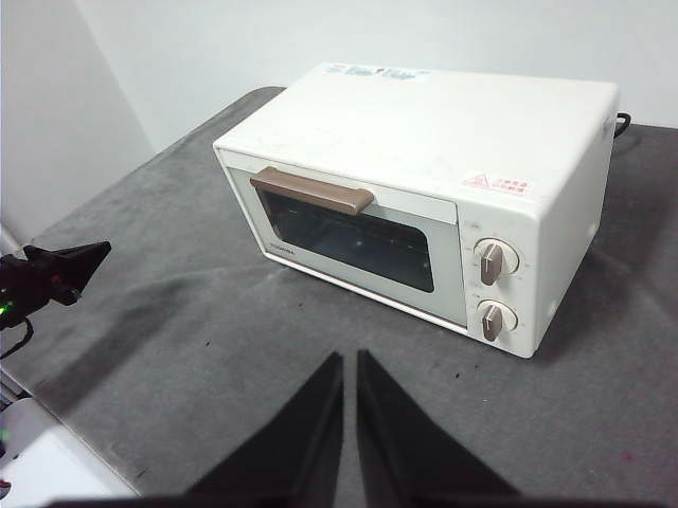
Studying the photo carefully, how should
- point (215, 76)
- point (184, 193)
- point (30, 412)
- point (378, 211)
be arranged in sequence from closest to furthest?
point (378, 211) < point (30, 412) < point (184, 193) < point (215, 76)

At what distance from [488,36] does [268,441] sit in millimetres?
823

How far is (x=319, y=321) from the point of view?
582 mm

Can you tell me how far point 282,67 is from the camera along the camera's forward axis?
1057mm

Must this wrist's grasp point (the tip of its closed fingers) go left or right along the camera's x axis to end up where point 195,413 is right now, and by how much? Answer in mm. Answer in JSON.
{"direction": "left", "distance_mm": 167}

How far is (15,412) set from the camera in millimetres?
573

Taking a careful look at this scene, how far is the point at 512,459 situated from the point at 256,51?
38.05 inches

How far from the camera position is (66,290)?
0.55 m

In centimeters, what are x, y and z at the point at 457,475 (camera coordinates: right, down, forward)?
(1.6, 3.2, 6.9)

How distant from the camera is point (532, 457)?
418 millimetres

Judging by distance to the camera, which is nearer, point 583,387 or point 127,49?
point 583,387

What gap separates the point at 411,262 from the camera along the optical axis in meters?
0.47

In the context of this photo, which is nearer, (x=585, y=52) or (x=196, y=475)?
(x=196, y=475)

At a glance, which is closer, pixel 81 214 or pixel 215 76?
pixel 81 214

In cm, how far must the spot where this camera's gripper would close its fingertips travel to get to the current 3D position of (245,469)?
5.4

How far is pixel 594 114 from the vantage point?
41.6 cm

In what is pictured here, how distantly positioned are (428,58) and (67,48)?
3.448ft

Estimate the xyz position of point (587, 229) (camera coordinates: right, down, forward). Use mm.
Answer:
(250, -24, 501)

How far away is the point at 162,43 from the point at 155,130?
37.3 centimetres

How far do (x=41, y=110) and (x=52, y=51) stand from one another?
0.16 meters

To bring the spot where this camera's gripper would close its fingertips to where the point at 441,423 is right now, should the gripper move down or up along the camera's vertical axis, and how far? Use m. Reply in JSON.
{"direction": "down", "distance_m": 0.134}

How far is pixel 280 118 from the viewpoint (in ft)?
1.78

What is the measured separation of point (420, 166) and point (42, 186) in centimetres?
134.5

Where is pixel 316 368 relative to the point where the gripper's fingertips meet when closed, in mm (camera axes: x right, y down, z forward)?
(-36, 100, 409)

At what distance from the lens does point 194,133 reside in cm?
105.1

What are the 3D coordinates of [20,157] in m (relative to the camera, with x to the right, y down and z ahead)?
(-0.891, -0.260, 1.306)

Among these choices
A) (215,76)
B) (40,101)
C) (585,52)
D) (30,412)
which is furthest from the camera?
(40,101)
